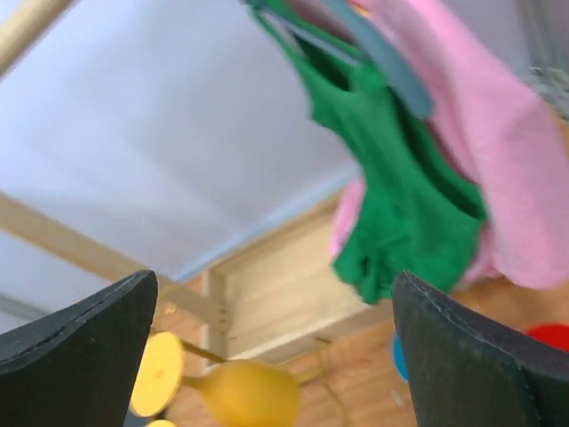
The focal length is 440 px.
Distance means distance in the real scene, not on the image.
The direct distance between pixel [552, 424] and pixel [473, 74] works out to 248 mm.
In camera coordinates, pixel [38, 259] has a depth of 951 mm.
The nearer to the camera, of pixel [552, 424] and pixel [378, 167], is pixel [552, 424].
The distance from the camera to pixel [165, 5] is 612 mm.
